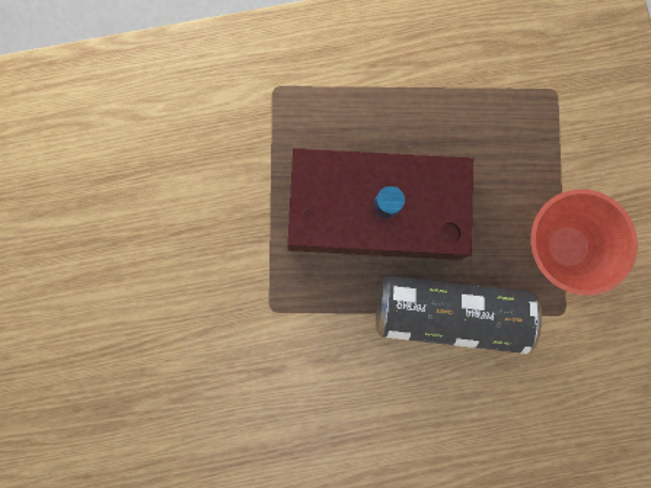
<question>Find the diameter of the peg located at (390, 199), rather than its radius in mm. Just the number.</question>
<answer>22</answer>
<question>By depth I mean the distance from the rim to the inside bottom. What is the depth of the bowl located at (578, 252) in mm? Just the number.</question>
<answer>40</answer>
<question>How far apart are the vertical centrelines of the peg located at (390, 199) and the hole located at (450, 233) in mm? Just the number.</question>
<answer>59</answer>
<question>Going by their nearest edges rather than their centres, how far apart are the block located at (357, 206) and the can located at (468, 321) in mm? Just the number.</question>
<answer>19</answer>
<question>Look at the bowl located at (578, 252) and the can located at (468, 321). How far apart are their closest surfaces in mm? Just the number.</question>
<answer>17</answer>
